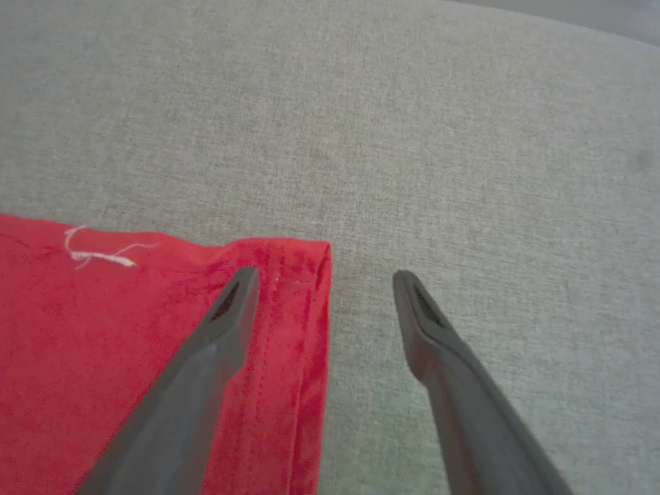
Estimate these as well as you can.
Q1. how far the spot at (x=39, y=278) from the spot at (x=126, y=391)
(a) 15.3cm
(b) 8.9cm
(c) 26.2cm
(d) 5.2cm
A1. (d)

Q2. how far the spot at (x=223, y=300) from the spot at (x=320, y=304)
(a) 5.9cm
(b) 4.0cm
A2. (b)

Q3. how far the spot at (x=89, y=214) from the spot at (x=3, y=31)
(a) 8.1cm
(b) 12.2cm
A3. (b)

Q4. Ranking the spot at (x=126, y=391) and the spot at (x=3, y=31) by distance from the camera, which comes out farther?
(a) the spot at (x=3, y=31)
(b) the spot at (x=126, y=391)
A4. (a)

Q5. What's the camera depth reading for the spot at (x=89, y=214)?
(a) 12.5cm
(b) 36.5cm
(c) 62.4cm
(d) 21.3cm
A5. (a)

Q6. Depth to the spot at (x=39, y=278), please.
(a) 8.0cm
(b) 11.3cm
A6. (b)

